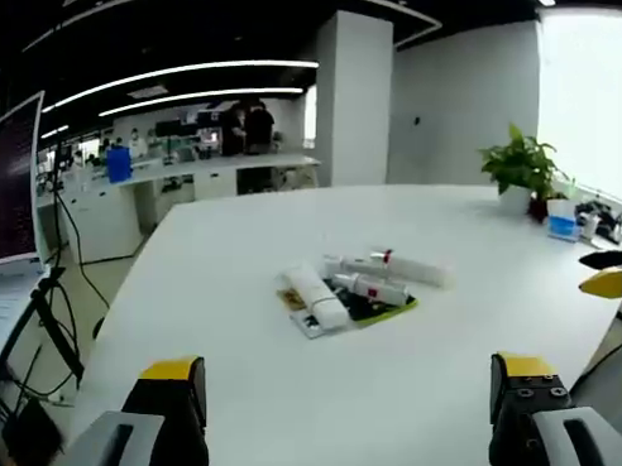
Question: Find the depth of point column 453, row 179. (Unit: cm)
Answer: Around 269.0 cm.

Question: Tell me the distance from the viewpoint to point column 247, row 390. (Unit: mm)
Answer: Around 251 mm.

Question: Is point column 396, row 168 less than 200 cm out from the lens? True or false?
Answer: False.

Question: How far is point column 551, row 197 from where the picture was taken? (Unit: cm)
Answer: Around 74.7 cm.

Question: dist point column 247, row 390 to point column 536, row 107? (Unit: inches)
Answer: Around 109.1 in.

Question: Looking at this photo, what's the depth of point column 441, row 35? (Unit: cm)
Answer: Around 231.7 cm.

